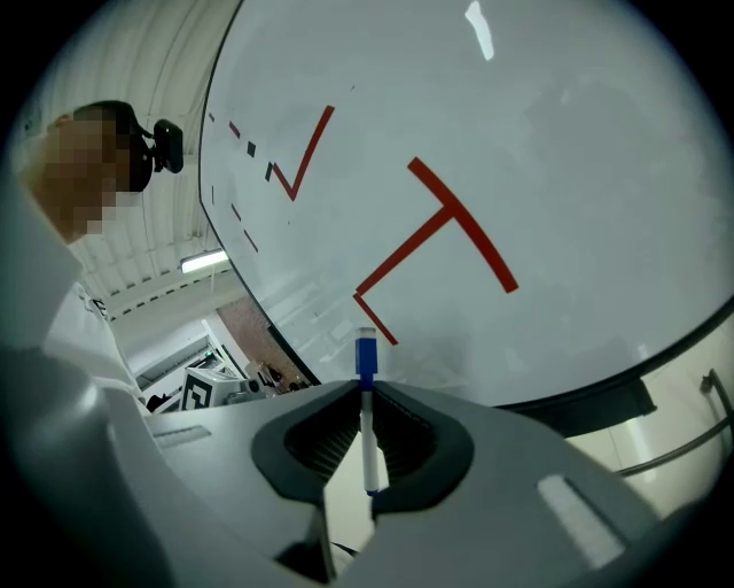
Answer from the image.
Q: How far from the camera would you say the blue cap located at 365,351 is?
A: 121 mm
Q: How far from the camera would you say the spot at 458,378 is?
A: 176 mm
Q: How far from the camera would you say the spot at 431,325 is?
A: 166 mm
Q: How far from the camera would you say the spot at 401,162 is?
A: 112 mm
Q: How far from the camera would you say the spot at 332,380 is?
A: 401 mm
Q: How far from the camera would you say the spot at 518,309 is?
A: 111 mm
